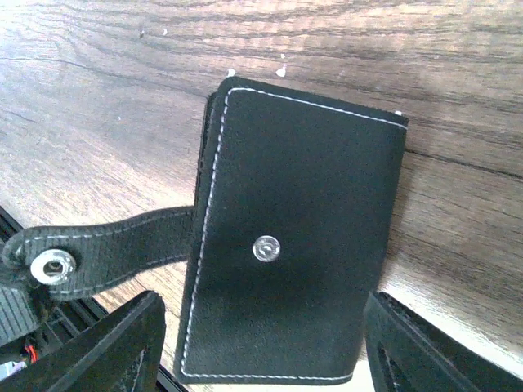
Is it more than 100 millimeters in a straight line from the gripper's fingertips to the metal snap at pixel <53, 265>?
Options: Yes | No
No
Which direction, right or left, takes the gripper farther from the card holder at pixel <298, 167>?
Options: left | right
left
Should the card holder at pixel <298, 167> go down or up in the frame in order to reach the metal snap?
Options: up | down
down
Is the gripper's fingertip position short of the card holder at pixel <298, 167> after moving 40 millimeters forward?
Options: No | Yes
No
